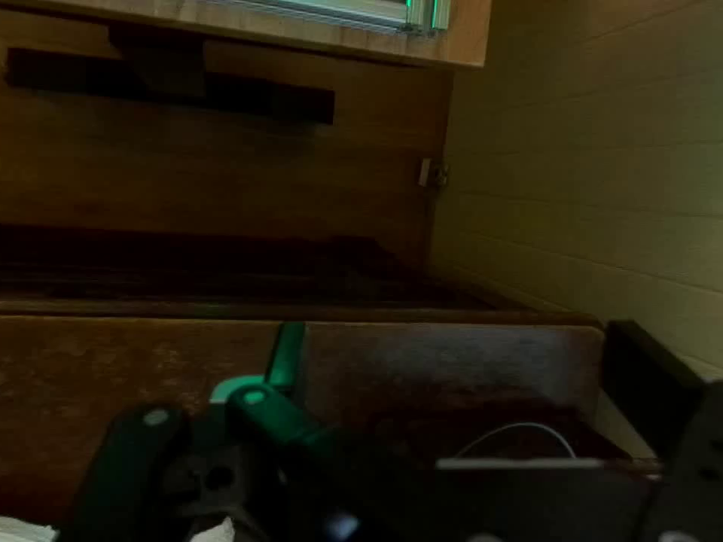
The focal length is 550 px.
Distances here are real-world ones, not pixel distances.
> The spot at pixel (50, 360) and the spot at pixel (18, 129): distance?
Around 94 cm.
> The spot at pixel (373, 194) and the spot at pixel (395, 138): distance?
Around 15 cm.
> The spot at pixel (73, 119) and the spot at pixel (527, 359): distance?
Around 108 cm.
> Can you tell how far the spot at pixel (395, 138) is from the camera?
Around 135 cm.
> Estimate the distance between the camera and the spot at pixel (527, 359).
Around 54 cm.
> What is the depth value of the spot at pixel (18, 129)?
Around 115 cm.
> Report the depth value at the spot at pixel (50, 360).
Around 43 cm.
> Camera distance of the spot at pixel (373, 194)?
Around 136 cm.
